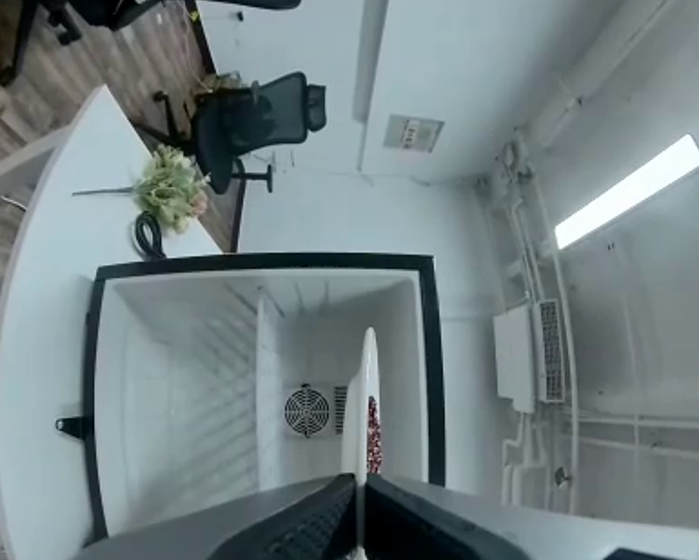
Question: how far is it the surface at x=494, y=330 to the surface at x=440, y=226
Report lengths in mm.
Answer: They're about 1355 mm apart.

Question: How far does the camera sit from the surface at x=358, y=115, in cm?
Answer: About 260.4 cm.

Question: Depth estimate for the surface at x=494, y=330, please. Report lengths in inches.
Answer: Roughly 106.3 in.

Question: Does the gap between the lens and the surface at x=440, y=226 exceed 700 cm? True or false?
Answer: false

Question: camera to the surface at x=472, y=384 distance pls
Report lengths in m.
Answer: The surface at x=472, y=384 sits about 2.596 m away.

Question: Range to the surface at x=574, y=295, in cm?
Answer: Estimated at 225.5 cm.

